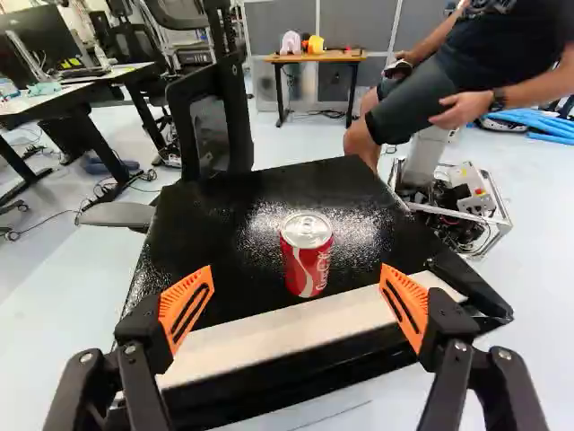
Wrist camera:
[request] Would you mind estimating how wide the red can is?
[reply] approximately 0.050 metres
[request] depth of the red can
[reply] approximately 0.214 metres
